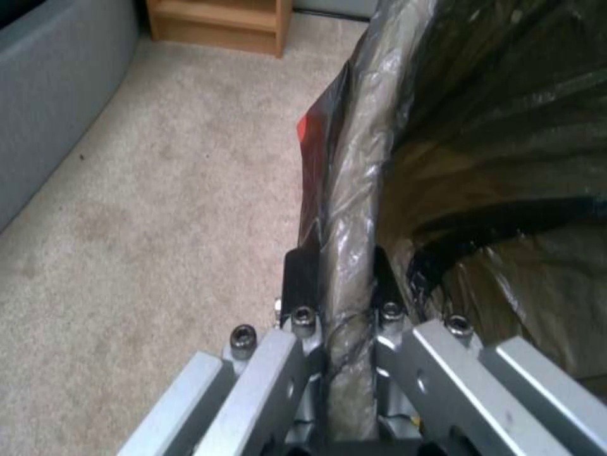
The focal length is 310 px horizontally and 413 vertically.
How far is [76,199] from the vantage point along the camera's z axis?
1.852ft

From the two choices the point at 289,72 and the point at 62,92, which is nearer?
the point at 62,92

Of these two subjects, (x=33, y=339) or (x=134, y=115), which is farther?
(x=134, y=115)

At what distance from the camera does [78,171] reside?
603mm

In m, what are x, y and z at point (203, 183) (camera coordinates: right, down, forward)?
(-0.200, -0.070, 0.622)

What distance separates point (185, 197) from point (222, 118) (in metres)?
0.223

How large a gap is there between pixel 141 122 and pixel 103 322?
0.397m

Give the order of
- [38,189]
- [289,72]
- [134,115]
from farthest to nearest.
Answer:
[289,72] → [134,115] → [38,189]

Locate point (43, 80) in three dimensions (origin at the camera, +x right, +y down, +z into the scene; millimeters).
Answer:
(-464, -201, 551)

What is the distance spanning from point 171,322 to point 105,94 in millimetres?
508

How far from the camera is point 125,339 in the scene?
0.436m

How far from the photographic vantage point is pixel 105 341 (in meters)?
0.431

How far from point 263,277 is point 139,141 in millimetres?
386

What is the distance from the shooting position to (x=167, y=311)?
1.528ft

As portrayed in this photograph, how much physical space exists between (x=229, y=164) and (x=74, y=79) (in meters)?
0.330

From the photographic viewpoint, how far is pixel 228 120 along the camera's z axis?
0.752m

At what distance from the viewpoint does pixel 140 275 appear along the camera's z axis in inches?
19.41

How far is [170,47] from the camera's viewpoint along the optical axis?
0.912m

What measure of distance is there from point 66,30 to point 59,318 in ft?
1.380

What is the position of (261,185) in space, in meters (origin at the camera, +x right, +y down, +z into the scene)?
(-0.086, -0.069, 0.638)

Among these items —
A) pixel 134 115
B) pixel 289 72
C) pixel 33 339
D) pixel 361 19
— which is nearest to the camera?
pixel 33 339

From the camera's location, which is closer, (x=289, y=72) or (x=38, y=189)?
(x=38, y=189)

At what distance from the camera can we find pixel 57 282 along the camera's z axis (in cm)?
46.9
